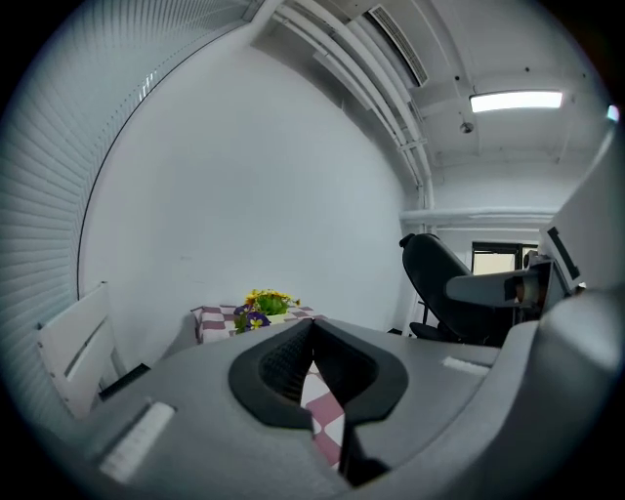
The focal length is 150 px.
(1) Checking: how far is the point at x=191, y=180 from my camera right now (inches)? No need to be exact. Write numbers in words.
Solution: twenty-one inches
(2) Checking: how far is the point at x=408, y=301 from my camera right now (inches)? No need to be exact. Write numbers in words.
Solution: ninety-two inches
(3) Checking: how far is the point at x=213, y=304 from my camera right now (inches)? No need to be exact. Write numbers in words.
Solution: twenty-four inches
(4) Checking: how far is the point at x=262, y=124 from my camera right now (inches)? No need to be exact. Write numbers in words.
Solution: twenty-seven inches
